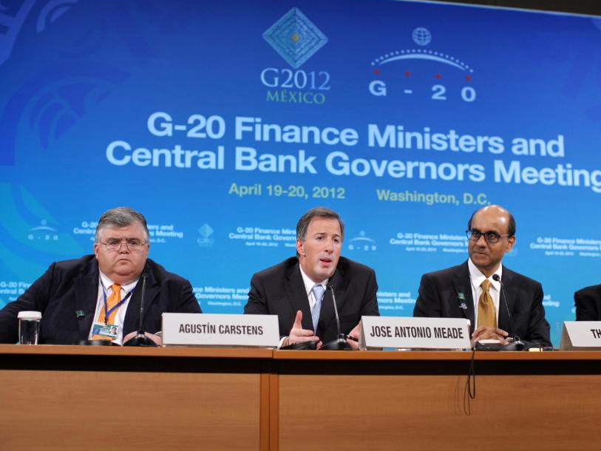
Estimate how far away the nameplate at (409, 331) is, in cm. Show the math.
Edges: (361, 332), (471, 333)
Real size parallel to the image plane ~ 32.9 cm
Size in pixels = sqrt((471 - 361)**2 + (333 - 332)**2) = 110 px
Focal length ~ 740 px
Depth = focal length * real size / size in pixels = 740 * 32.9 / 110 = 221.3 cm
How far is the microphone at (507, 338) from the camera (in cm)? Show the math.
Edges: (496, 277), (521, 349)
Real size parallel to the image plane ~ 24.6 cm
Size in pixels = sqrt((521 - 496)**2 + (349 - 277)**2) = 76 px
Depth = focal length * real size / size in pixels = 740 * 24.6 / 76 = 239.5 cm
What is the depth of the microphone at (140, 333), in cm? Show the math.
Edges: (145, 273), (124, 345)
Real size parallel to the image plane ~ 21.9 cm
Size in pixels = sqrt((145 - 124)**2 + (345 - 273)**2) = 75 px
Depth = focal length * real size / size in pixels = 740 * 21.9 / 75 = 216.1 cm
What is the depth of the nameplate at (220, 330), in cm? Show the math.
Edges: (161, 329), (279, 332)
Real size parallel to the image plane ~ 33.5 cm
Size in pixels = sqrt((279 - 161)**2 + (332 - 329)**2) = 118 px
Depth = focal length * real size / size in pixels = 740 * 33.5 / 118 = 210.1 cm
